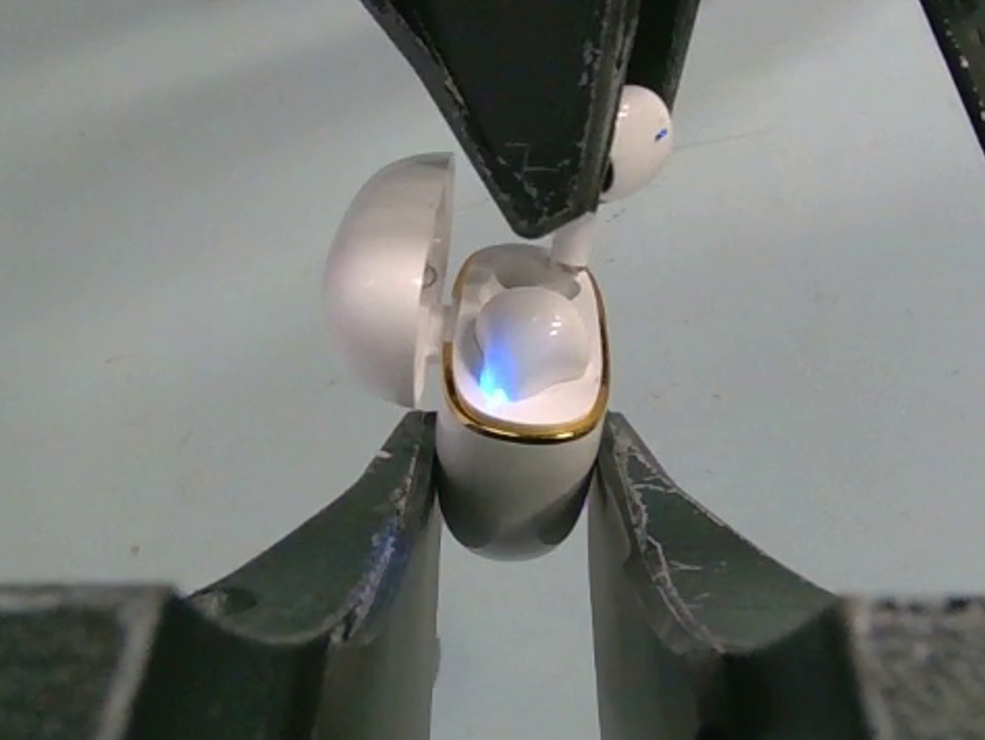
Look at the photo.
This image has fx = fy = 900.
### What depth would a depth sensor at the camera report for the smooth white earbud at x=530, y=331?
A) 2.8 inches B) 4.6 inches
B

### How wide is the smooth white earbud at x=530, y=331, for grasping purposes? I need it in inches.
0.6 inches.

